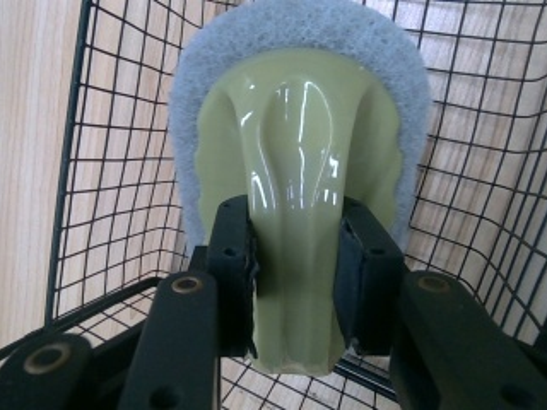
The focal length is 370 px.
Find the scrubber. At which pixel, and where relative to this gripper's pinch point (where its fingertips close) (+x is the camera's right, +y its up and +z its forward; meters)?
(299, 161), offset (0.003, 0.018, -0.026)

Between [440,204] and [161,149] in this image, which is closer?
[440,204]

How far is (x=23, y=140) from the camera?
9.72 inches

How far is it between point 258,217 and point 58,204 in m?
0.082

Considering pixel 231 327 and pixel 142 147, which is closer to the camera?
pixel 231 327

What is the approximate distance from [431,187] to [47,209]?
0.789ft

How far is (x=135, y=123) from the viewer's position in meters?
0.210

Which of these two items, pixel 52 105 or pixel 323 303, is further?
pixel 52 105

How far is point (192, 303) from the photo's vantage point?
6.6 centimetres

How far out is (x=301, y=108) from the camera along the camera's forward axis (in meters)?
0.088

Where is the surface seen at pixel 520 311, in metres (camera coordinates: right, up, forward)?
(0.100, -0.043, 0.156)

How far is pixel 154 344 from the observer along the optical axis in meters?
0.056

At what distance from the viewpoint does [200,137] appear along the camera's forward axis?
0.334ft

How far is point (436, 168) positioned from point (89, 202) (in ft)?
0.655

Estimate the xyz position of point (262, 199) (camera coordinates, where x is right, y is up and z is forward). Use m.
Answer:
(-0.003, 0.001, 0.089)

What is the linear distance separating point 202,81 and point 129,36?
0.438ft

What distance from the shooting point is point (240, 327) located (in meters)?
0.078

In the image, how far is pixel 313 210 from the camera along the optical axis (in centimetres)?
8.8
